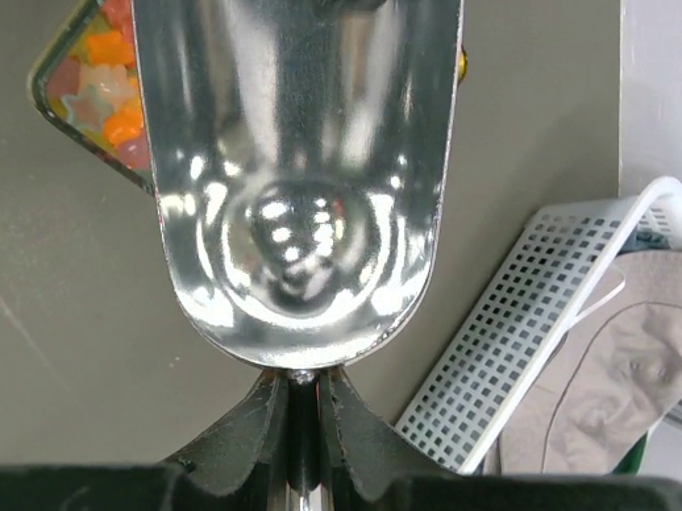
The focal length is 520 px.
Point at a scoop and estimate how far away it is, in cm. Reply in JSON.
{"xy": [298, 98], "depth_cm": 10.0}
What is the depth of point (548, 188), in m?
0.47
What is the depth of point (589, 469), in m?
0.47
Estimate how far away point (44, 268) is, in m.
0.27
